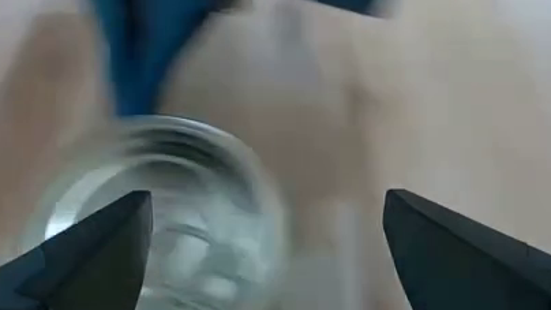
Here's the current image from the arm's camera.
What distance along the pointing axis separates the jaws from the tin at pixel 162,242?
~51 mm

